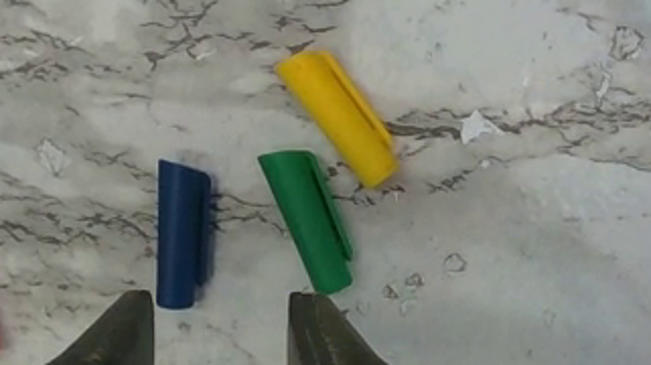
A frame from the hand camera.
After the wrist spins the camera half a turn around its viewing axis, where would the green cap @ (297, 175) be relative to the blue cap @ (183, 185): right or left?
Answer:
left
Rotate this picture by 180°. Which side is the green cap @ (297, 175) on relative to the blue cap @ (183, 185), right or left?
Answer:
left
